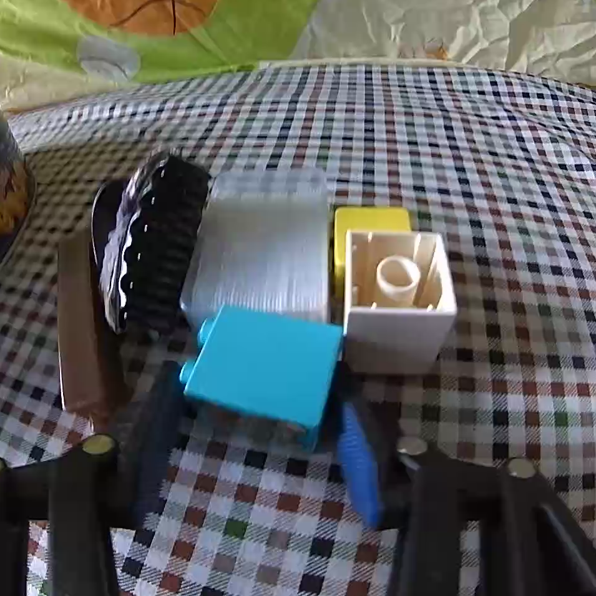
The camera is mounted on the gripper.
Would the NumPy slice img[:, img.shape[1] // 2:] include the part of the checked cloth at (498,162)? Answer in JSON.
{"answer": "yes"}
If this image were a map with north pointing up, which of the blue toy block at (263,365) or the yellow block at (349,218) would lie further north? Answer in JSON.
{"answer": "the yellow block"}
